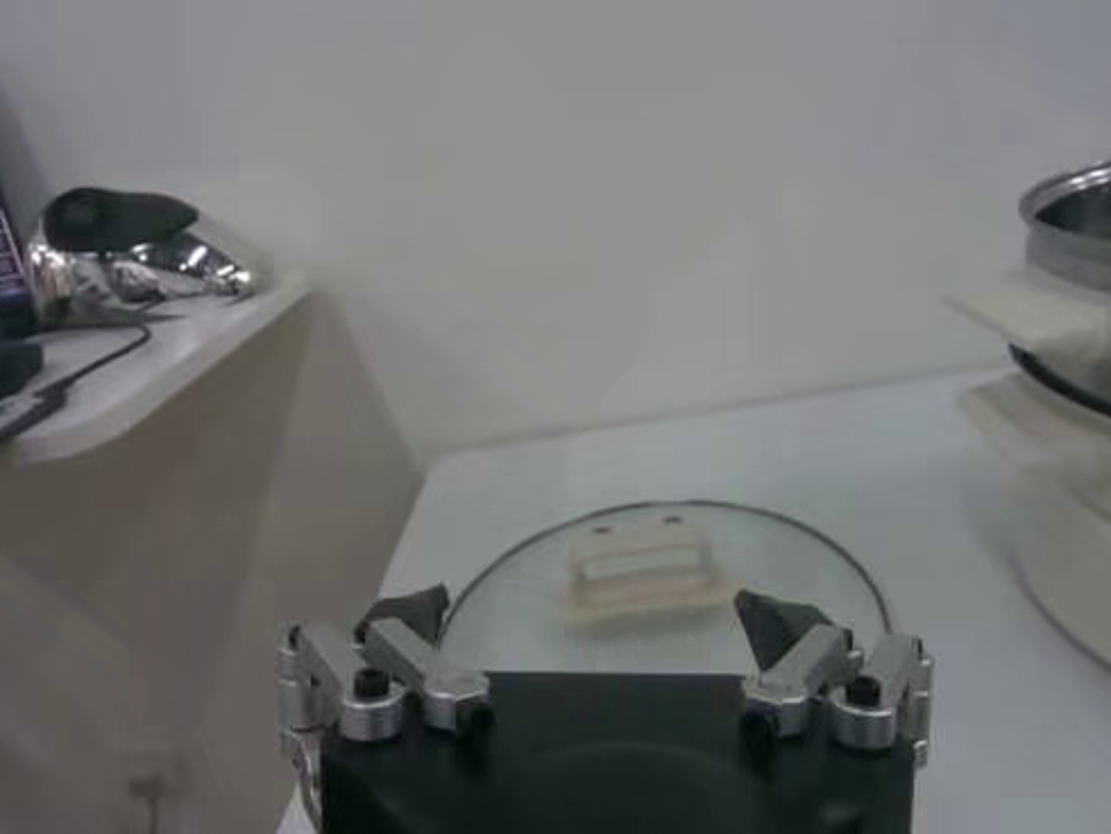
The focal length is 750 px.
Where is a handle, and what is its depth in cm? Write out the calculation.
Pixel: (1055, 449)
Edge pixels: (966, 392), (1102, 477)
Size in pixels = √((1102 - 966)² + (477 - 392)²) = 160 px
True size ≈ 7.8 cm
Distance from the camera = focal length · true size / size in pixels = 750 · 7.8 / 160 = 36.6 cm
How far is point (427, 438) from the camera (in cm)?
76.8
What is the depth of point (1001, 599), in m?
0.435
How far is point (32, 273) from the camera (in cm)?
62.6
